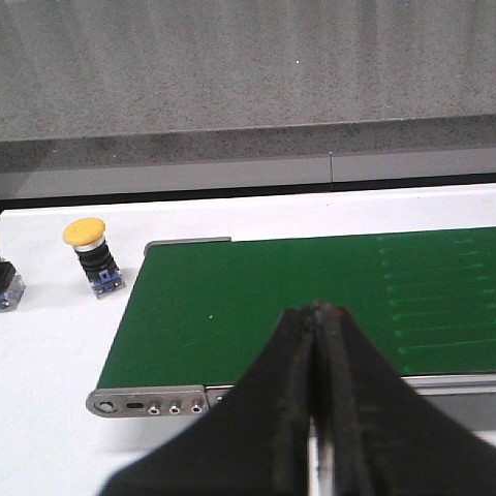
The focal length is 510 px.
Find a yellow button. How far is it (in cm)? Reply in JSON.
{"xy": [81, 233], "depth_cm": 47.3}
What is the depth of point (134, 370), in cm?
35.4
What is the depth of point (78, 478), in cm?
36.5
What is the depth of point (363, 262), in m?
0.424
